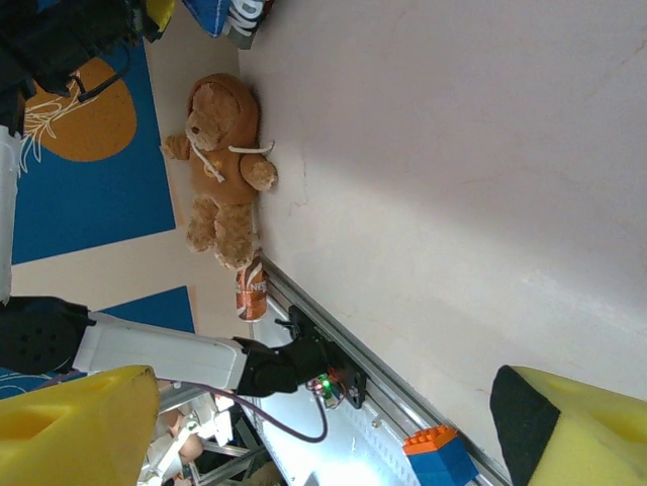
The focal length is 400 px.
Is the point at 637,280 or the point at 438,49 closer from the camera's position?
the point at 637,280

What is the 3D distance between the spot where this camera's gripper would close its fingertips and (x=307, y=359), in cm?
49.9

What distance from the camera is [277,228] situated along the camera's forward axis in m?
0.665

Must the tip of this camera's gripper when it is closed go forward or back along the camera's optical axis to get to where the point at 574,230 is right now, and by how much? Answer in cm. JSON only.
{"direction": "forward", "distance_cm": 16.3}

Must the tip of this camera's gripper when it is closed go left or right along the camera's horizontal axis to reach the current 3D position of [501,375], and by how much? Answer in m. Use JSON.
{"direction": "right", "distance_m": 0.040}

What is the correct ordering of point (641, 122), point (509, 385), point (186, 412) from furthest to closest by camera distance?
point (186, 412) > point (641, 122) > point (509, 385)

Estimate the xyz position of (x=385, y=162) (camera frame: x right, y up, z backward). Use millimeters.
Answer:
(64, 80, -397)

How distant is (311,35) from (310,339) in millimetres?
410

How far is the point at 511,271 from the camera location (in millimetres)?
304

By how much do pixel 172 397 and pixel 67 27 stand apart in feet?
2.234

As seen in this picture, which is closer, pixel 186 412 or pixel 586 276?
pixel 586 276

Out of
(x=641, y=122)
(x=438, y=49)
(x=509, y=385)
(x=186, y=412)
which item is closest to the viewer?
(x=509, y=385)

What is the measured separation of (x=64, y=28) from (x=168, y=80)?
0.244 m

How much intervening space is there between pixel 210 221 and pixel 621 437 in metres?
0.684

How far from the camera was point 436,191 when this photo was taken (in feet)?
1.149

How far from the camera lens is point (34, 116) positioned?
1.829 ft

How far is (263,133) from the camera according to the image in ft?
2.040

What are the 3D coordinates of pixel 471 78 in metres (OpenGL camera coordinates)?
(0.112, 0.122, -0.294)

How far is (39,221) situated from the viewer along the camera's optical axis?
610 millimetres

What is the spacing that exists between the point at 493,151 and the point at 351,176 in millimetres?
185

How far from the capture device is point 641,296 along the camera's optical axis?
0.233m

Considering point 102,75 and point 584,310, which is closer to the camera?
point 584,310

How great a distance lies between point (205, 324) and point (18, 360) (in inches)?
19.25

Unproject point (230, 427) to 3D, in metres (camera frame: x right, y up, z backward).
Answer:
(-0.342, -0.696, -1.491)

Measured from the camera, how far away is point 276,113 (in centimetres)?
57.0

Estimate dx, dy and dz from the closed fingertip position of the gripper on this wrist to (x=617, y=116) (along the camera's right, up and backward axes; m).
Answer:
(0.166, 0.105, -0.128)

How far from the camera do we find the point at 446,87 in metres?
0.315
